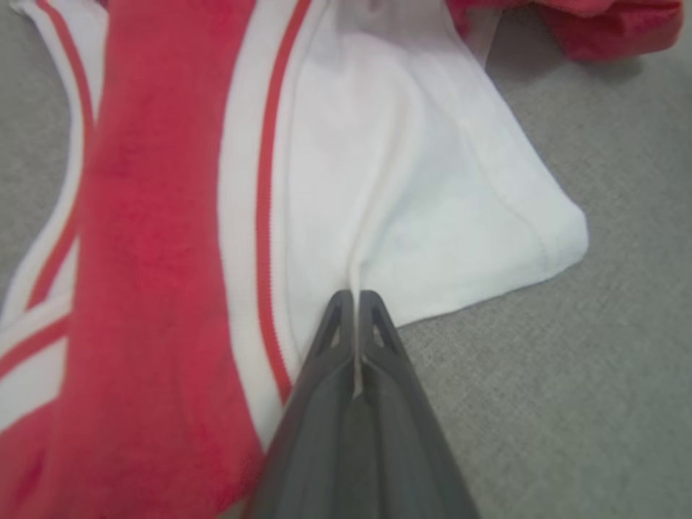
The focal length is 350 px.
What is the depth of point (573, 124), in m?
0.151
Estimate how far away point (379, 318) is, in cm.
8.8
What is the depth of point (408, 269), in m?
0.102
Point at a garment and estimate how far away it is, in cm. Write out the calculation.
Position in the image: (304, 161)
Endpoints: (24, 258), (580, 258)
Apparent size = 580 - 24 = 556 px
Real size: about 15.9 cm
Depth = focal length * real size / apparent size = 350 * 15.9 / 556 = 10.0 cm
